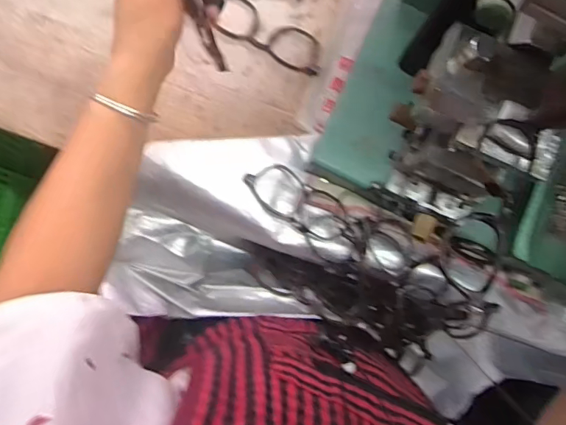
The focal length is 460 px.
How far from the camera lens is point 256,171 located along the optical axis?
51.0cm

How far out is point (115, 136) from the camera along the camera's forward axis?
0.392 meters

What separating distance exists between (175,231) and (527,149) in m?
0.403

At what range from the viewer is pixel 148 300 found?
0.523 m

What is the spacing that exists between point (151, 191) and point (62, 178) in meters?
0.139

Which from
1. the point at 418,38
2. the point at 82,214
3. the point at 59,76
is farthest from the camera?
the point at 59,76

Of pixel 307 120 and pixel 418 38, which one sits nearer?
pixel 418 38

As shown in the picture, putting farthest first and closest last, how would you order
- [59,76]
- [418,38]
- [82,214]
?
[59,76]
[418,38]
[82,214]

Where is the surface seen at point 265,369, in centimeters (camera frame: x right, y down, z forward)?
(-1.2, 10.7, 31.9)

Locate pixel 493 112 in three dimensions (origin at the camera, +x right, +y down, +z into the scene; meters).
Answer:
(0.165, -0.078, 0.355)

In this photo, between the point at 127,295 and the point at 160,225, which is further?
the point at 160,225

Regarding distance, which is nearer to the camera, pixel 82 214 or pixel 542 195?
pixel 82 214

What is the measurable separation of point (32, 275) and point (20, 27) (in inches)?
12.83

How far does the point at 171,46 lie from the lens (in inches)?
15.85

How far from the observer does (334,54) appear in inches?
22.49

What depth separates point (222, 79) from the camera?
543 millimetres

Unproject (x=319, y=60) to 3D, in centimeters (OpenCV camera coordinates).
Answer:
(4.5, -18.8, 56.4)

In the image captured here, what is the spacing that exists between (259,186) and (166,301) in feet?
0.538

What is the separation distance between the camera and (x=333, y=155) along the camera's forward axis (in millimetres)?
512

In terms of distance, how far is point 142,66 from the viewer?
0.394 metres

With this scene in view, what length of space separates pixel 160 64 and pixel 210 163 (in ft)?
0.428

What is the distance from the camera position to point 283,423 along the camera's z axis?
0.889 ft

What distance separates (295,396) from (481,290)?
0.332m
